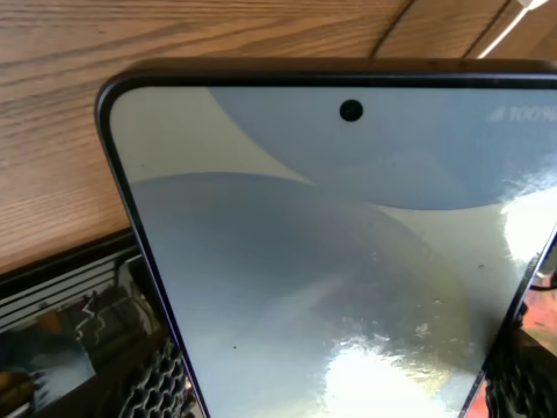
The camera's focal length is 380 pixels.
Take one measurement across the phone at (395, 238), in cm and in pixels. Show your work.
Real size ≈ 7.9 cm
Edges: (138, 238), (551, 239)
Size in the image = √((551 − 138)² + (239 − 238)²) = 413 px
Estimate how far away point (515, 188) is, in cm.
6.5
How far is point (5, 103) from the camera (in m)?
0.175
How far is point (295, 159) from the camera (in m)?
0.061
